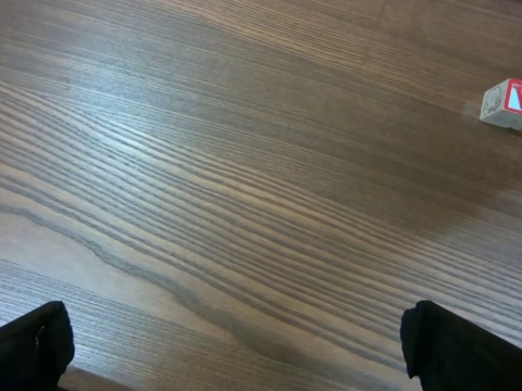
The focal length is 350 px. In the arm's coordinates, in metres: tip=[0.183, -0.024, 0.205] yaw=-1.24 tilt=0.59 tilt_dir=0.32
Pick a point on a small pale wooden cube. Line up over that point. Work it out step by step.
Small pale wooden cube: pixel (513, 98)
Where the gripper would land: (238, 267)
Offset right in the image ~ 0.235 m
Offset up in the image ~ 0.149 m
Image right, in the arm's axes = (cos(yaw), sin(yaw)) = (cos(-1.24), sin(-1.24)) = (0.325, -0.946)
Image up, in the arm's axes = (-sin(yaw), cos(yaw)) = (0.946, 0.325)
Move = offset right * image right + offset up * image up = 0.235 * (0.325, -0.946) + 0.149 * (0.946, 0.325) = (0.217, -0.174) m
New position = tip + move = (0.183, -0.024) + (0.217, -0.174) = (0.400, -0.198) m
Length of the move = sqrt(0.217**2 + (-0.174)**2) = 0.278 m
Lined up before the move (within 0.02 m)? 0.278 >= 0.02, so no
